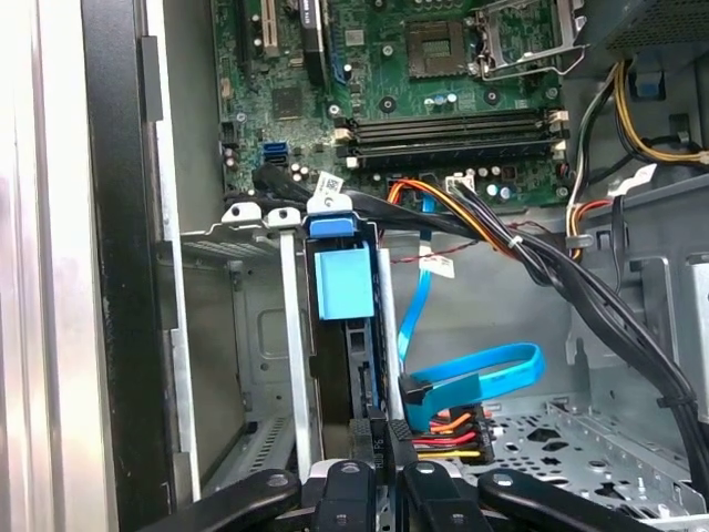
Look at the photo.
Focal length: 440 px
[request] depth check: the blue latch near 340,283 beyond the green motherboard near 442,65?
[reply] No.
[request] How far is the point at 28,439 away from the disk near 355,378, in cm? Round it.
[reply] Approximately 30 cm.
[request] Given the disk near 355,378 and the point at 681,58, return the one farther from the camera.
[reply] The point at 681,58.
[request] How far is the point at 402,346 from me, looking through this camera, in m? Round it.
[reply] Approximately 0.26 m.
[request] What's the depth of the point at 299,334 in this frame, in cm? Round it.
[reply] Approximately 17 cm.
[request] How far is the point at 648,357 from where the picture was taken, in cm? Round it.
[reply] Approximately 20 cm.
